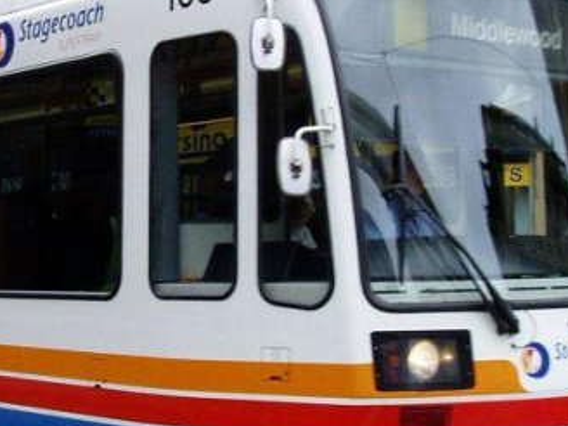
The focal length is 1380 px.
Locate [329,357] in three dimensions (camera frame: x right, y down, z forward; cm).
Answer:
(19, 61, 587)

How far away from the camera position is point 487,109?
6411 mm

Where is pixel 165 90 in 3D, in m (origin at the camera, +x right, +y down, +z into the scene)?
(-0.57, -0.59, 6.63)

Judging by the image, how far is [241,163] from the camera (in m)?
6.20

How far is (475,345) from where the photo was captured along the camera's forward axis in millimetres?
6038

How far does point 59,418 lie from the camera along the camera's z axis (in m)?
7.05

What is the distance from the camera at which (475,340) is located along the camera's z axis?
238 inches

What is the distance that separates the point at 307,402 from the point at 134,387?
3.52 ft

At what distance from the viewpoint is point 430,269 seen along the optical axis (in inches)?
238

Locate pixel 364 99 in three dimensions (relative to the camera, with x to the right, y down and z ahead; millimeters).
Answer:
(342, -487, 6045)

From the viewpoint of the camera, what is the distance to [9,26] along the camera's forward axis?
774cm

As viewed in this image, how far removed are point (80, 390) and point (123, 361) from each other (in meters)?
0.40

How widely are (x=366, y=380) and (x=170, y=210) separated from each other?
136 cm

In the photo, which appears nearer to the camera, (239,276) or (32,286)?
(239,276)

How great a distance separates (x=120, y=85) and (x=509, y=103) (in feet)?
6.14

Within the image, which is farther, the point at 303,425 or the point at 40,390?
the point at 40,390

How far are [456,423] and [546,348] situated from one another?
618 millimetres

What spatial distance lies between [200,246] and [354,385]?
42.7 inches

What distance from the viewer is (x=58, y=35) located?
7311 millimetres

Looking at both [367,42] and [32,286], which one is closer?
[367,42]

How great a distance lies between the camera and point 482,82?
6.44 m
